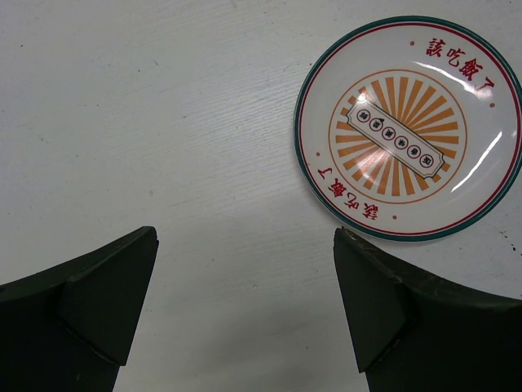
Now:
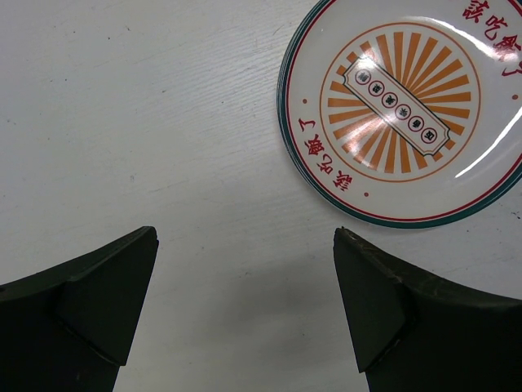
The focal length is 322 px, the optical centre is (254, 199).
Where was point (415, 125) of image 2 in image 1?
[413, 153]
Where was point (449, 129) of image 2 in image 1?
[443, 154]
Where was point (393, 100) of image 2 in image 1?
[391, 133]
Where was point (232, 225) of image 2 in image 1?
[246, 241]
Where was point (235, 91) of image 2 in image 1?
[251, 120]
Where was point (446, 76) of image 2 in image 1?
[436, 111]
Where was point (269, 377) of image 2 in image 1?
out of view
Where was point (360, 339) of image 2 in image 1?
on the gripper
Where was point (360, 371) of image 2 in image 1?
on the gripper
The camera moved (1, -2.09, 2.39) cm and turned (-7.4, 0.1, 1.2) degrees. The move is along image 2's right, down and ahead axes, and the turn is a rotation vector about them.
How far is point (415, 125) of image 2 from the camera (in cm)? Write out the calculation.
Same point in image 1: (413, 153)
Lens distortion: small
With the camera's turn undone = (413, 153) rotated by (7.4, -0.1, -1.2) degrees = (415, 106)
Disparity in y = 106 - 125 = -19 px
Pixels from centre = 106 - 199 = -93 px
Depth = (focal length * move down - pixels from centre * move ahead) / disparity = (322 * (-2.09) - (-93) * 2.39) / (-19) = (-672.98 - (-222.27)) / (-19) = -450.71 / (-19) = 23.7 cm
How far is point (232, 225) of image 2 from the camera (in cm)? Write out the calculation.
Same point in image 1: (246, 241)
Lens distortion: small
With the camera's turn undone = (246, 241) rotated by (7.4, -0.1, -1.2) degrees = (246, 199)
Disparity in y = 199 - 225 = -26 px
Pixels from centre = 199 - 199 = 0 px
Depth = (focal length * move down - pixels from centre * move ahead) / disparity = (322 * (-2.09) - 0 * 2.39) / (-26) = (-672.98 - 0) / (-26) = -672.98 / (-26) = 25.9 cm
